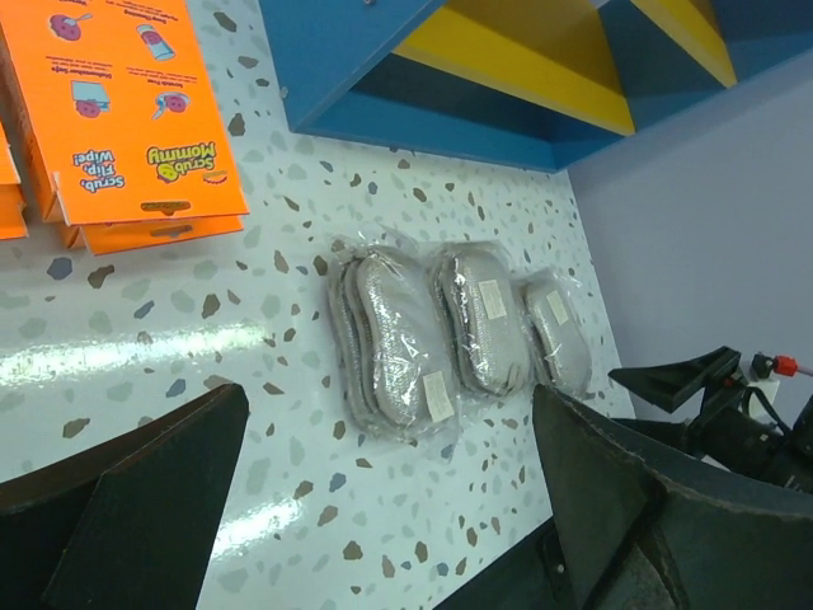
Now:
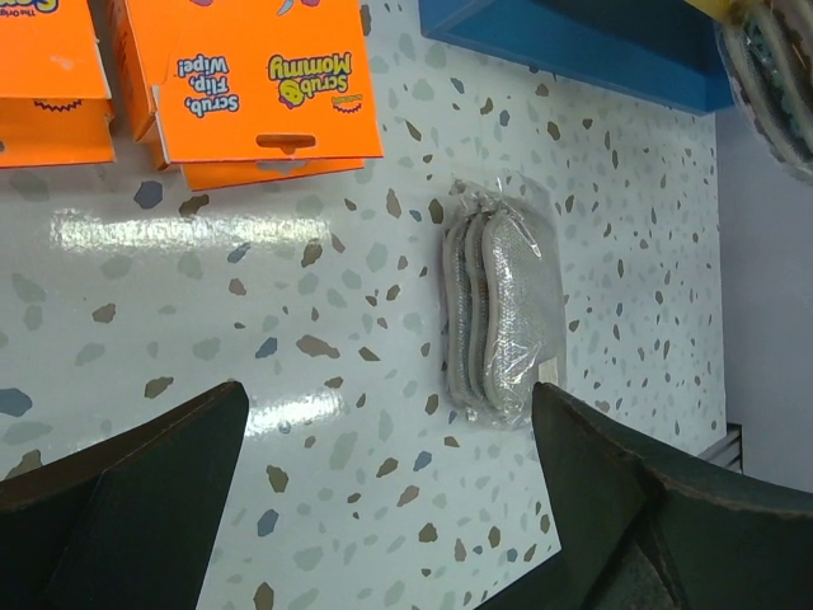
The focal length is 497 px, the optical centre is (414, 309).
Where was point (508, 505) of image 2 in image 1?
[430, 520]
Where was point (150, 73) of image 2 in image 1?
[51, 164]
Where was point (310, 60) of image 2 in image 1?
[181, 149]
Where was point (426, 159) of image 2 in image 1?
[306, 225]
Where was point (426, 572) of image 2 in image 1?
[356, 590]
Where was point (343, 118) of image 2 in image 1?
[212, 188]
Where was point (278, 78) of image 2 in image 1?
[156, 162]
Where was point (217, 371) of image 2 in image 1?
[131, 411]
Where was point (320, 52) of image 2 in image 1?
[189, 143]
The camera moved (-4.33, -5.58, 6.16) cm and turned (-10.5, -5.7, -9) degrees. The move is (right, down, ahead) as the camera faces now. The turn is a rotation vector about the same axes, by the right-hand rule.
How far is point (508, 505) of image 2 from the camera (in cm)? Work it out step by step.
In image 1: (430, 520)
Lens distortion: small
With the camera's turn undone = (430, 520) rotated by (10.5, 5.7, 9) degrees = (453, 424)
Parallax in y = 424 - 505 = -81 px
Pixels from centre = 424 - 309 = 115 px
Depth = (focal length · move down - pixels from centre · move ahead) / parallax = (497 · (-5.58) - 115 · 6.16) / (-81) = (-2773.26 - 708.4) / (-81) = -3481.66 / (-81) = 43.0 cm
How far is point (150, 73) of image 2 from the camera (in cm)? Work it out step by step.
In image 1: (51, 164)
Lens distortion: small
With the camera's turn undone = (51, 164) rotated by (10.5, 5.7, 9) degrees = (130, 18)
Parallax in y = 18 - 73 = -55 px
Pixels from centre = 18 - 309 = -291 px
Depth = (focal length · move down - pixels from centre · move ahead) / parallax = (497 · (-5.58) - (-291) · 6.16) / (-55) = (-2773.26 - (-1792.56)) / (-55) = -980.7 / (-55) = 17.8 cm
